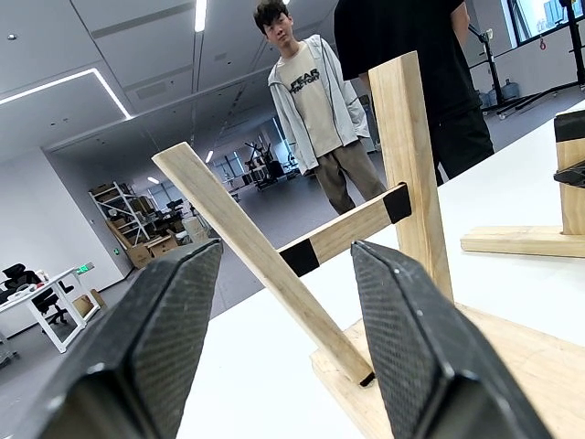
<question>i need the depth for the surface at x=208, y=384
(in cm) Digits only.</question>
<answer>33.5</answer>
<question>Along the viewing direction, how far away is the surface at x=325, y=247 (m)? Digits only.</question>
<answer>0.206</answer>
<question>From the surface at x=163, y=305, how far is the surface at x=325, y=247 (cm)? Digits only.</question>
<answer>15.4</answer>
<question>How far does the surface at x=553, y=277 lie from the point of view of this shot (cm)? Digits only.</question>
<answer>26.7</answer>
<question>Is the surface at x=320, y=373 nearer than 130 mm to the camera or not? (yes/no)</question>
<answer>no</answer>
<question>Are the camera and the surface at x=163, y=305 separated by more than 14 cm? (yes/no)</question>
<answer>no</answer>
